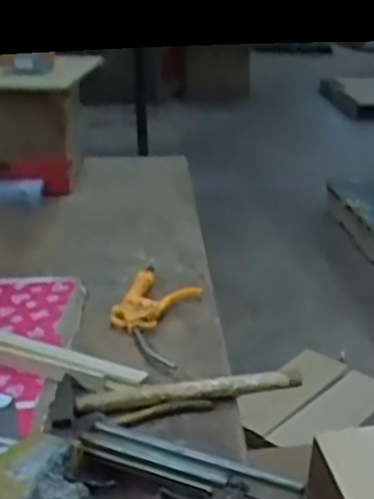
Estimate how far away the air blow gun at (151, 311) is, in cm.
81.7
